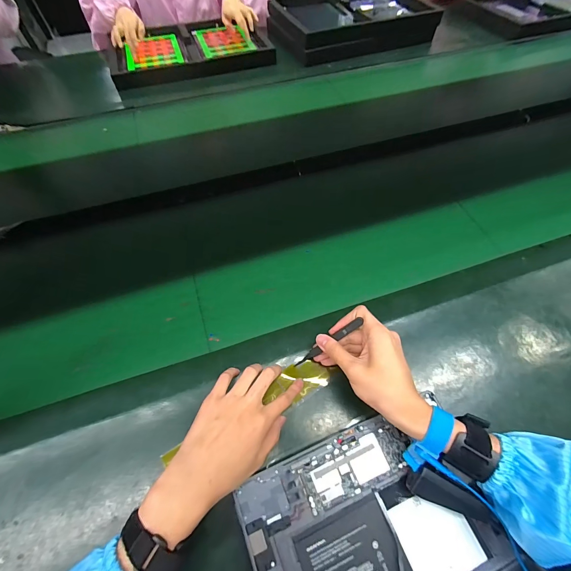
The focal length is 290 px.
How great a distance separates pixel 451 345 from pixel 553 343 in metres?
0.146

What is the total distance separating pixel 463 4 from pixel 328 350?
1378 millimetres

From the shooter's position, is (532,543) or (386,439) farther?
(386,439)

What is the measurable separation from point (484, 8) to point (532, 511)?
1.437 meters

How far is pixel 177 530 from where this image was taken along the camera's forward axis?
9.60 inches

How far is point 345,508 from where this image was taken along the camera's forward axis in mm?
304

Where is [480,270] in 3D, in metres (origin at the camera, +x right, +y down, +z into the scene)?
(0.310, -0.023, 0.461)

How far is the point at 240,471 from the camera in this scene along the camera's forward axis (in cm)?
28.5

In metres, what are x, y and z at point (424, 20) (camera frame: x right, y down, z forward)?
(0.403, -0.767, 0.838)

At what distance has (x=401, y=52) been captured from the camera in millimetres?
870

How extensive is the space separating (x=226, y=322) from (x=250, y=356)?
0.221ft

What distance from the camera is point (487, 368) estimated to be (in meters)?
0.396

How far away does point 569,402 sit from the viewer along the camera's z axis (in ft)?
1.239

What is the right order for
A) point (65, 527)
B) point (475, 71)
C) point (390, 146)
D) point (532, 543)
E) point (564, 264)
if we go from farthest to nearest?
1. point (475, 71)
2. point (390, 146)
3. point (564, 264)
4. point (65, 527)
5. point (532, 543)

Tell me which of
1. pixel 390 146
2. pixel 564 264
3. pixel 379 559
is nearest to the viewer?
pixel 379 559

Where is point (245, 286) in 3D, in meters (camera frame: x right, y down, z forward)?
(-0.065, 0.002, 0.468)

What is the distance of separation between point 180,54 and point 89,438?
93.8 centimetres

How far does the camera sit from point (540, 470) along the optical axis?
24.5cm

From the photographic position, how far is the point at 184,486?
10.22 inches

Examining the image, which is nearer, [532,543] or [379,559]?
[532,543]

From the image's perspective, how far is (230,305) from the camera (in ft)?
1.475

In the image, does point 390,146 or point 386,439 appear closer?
point 386,439

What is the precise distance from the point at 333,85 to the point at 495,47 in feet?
2.047
